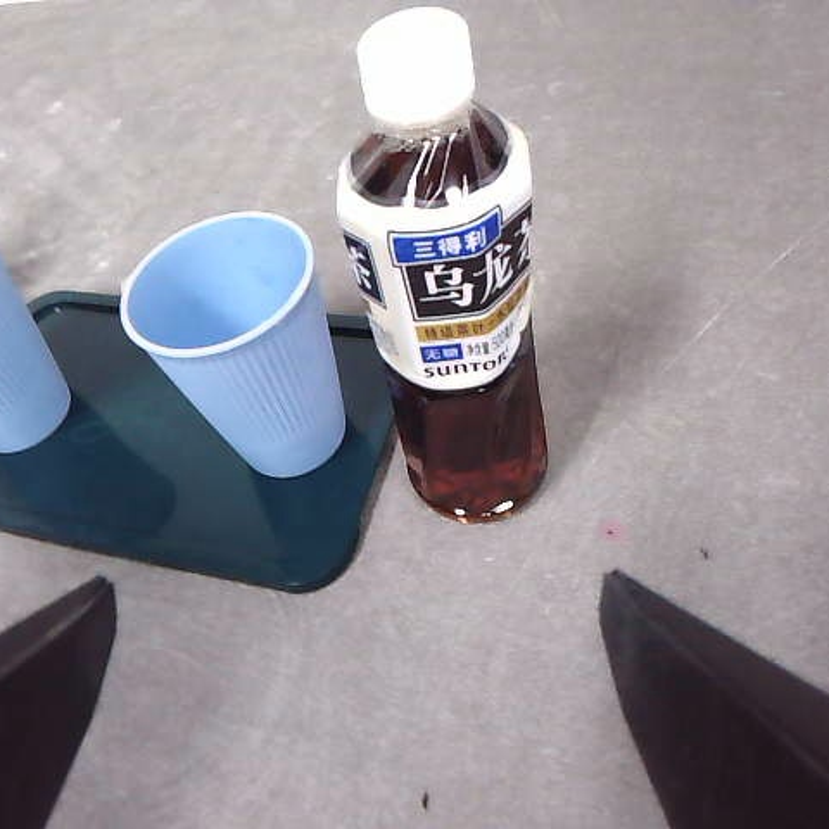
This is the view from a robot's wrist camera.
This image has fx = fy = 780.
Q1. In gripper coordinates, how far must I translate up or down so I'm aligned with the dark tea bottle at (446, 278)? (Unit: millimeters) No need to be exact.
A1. up 25 mm

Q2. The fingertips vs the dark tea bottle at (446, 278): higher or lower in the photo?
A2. lower

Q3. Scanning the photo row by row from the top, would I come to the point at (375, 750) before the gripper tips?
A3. no

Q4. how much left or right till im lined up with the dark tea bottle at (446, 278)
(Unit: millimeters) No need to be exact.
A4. right 26 mm

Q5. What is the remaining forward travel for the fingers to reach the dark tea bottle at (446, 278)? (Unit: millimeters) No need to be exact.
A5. 129 mm

